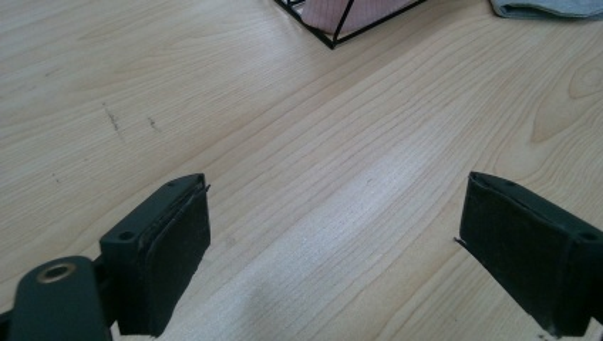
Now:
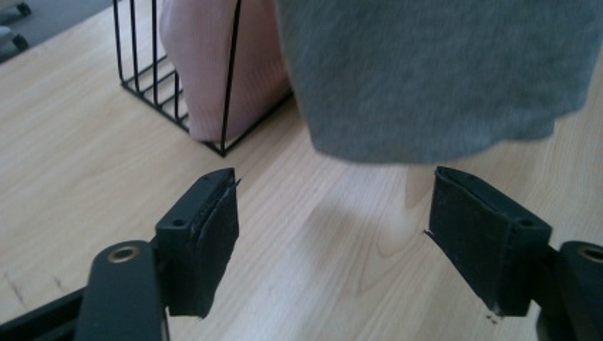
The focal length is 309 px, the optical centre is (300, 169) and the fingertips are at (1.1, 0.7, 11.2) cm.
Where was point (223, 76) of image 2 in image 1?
out of view
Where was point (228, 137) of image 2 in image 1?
[344, 30]
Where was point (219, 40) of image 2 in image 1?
out of view
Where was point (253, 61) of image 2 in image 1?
out of view
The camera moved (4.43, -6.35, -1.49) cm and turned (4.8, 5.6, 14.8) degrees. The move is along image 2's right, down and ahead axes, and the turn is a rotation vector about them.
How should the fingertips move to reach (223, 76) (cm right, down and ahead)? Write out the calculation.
In image 1: out of view, so can't triangulate
Depth: about 21.9 cm
Right of the camera = (x - centre x) * depth / focal length = (223 - 300) * 21.9 / 309 = -5.5 cm
Down from the camera = (y - centre y) * depth / focal length = (76 - 169) * 21.9 / 309 = -6.6 cm
Offset = (right, down, depth) - fingertips = (-5.5, -6.6, 21.9) - (1.1, 0.7, 11.2) = (-6.6, -7.3, 10.7) cm
Would the fingertips close on that exact spot? no
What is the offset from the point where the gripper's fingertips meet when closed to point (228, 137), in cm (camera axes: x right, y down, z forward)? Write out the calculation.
In image 1: (344, 30)
Lens distortion: small
Without the rotation = (344, 30) rotated by (-4.8, -5.6, -14.8) degrees = (281, 58)
Shift in y = 58 - 137 = -79 px
Pixels from centre = 58 - 169 = -111 px
Depth = (focal length * move down - pixels from centre * move ahead) / shift = (309 * (-6.35) - (-111) * (-1.49)) / (-79) = (-1962.15 - 165.39) / (-79) = -2127.54 / (-79) = 26.9 cm
Right of the camera = (x - centre x) * depth / focal length = (228 - 300) * 26.9 / 309 = -6.3 cm
Down from the camera = (y - centre y) * depth / focal length = (137 - 169) * 26.9 / 309 = -2.8 cm
Offset = (right, down, depth) - fingertips = (-6.3, -2.8, 26.9) - (1.1, 0.7, 11.2) = (-7.4, -3.5, 15.7) cm
Would the fingertips close on that exact spot? no
